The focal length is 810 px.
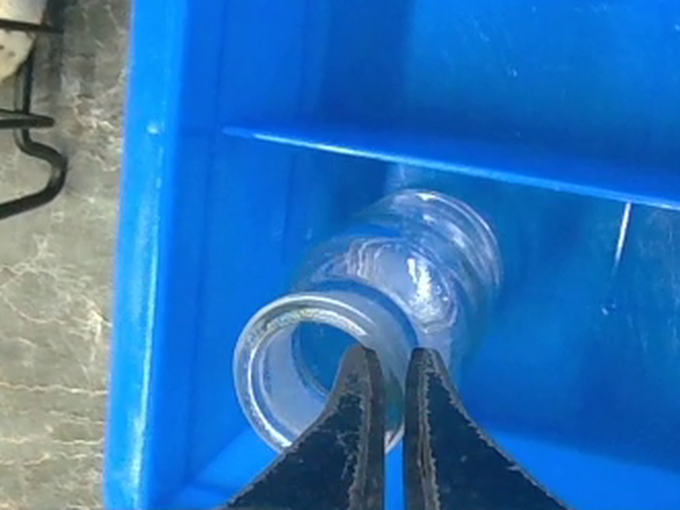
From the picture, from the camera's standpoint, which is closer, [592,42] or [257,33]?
[257,33]

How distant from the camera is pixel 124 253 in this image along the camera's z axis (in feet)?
0.53

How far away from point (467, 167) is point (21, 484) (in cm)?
21.0

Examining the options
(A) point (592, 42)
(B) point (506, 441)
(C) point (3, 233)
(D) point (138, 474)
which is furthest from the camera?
(C) point (3, 233)

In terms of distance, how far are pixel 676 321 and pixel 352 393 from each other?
127 millimetres

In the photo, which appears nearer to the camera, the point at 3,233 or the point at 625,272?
the point at 625,272

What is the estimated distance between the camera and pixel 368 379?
124 mm

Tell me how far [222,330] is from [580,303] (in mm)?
97

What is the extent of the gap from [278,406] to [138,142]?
0.06m

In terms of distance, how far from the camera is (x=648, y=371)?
0.21m

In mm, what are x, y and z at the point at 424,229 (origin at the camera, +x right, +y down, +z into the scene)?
(19, -6, 183)

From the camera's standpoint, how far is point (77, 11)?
249mm

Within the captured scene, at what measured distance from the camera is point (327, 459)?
9.3 centimetres

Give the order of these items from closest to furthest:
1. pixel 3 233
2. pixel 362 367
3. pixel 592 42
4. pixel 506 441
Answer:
pixel 362 367 < pixel 592 42 < pixel 506 441 < pixel 3 233

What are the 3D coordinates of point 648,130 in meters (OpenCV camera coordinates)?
(0.079, -0.032, 0.200)

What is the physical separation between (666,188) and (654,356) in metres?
0.06

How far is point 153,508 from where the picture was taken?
173 mm

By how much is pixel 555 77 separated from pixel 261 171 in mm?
80

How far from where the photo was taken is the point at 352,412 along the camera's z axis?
4.31 inches

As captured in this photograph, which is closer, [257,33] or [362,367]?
[362,367]

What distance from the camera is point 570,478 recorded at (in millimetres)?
213

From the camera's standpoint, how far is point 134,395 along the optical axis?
0.17 metres

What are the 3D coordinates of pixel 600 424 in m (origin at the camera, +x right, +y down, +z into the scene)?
(0.073, 0.047, 0.219)
